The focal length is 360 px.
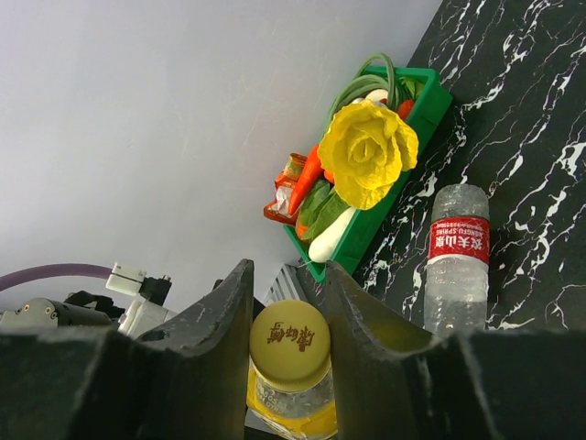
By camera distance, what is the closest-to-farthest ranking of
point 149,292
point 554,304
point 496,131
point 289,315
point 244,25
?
point 289,315 < point 149,292 < point 554,304 < point 496,131 < point 244,25

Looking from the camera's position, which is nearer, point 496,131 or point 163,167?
point 496,131

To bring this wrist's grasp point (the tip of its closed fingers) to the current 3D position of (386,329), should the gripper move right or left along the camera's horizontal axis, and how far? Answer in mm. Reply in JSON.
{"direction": "right", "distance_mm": 22}

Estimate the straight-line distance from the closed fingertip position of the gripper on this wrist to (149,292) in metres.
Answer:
0.105

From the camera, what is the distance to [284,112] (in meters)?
0.717

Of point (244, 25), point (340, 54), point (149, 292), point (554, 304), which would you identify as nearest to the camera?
point (149, 292)

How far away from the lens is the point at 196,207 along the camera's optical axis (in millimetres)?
760

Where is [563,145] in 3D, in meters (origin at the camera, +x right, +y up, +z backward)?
(0.285, 0.084, -0.378)

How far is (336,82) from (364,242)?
0.336 metres

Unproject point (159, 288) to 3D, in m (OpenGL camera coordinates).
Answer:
(-0.081, -0.038, -0.211)

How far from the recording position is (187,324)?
0.271 feet

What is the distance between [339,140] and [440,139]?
0.174m

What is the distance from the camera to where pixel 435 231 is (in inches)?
16.23

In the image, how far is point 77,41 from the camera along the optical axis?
1.912ft

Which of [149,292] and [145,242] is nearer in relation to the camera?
[149,292]

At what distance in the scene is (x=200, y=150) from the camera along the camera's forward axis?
710 millimetres

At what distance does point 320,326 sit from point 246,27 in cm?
64.7

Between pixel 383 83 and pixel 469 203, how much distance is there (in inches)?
12.97

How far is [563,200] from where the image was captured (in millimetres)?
361

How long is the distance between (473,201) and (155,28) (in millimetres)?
570

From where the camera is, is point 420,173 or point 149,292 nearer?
point 149,292

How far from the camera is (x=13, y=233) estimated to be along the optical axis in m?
0.688

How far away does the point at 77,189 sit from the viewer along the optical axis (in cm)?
68.4

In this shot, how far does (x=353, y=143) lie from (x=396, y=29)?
14.27 inches

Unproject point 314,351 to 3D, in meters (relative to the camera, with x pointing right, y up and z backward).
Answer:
(0.006, -0.042, -0.118)

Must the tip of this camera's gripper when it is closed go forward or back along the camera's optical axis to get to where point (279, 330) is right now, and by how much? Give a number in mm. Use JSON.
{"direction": "back", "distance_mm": 27}

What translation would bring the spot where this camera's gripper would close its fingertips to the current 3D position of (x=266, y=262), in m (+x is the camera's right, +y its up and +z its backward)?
(-0.070, -0.074, -0.719)
